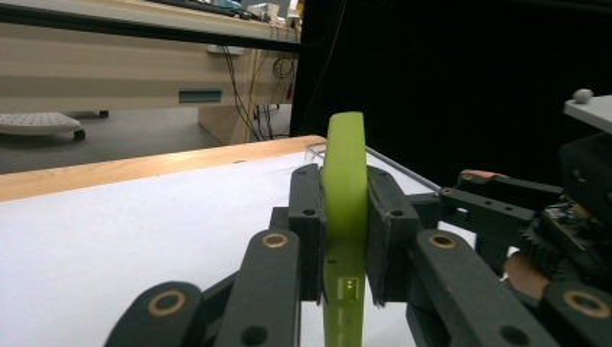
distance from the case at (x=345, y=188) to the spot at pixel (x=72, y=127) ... 194.8 cm
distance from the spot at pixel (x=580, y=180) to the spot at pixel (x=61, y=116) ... 204.4 cm
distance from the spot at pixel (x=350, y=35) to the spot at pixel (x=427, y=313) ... 146.6 cm
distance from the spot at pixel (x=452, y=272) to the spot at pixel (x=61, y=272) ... 32.3 cm
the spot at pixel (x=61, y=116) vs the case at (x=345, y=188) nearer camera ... the case at (x=345, y=188)
